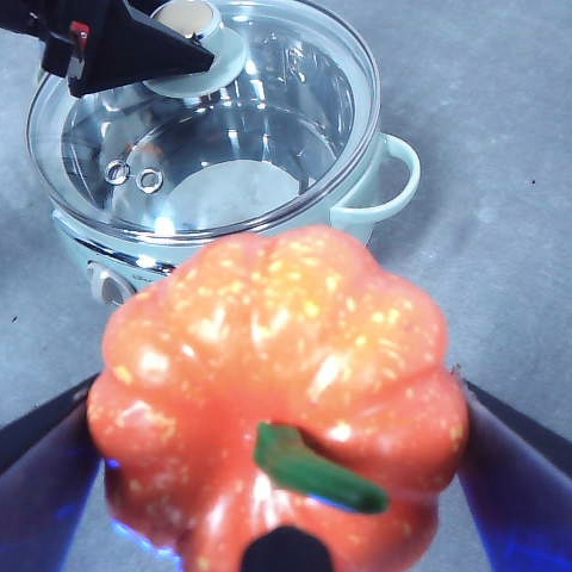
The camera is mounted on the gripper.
**How big is the gap between the gripper tips and the pumpkin near <274, 399>? Give it in mm.**
47 mm

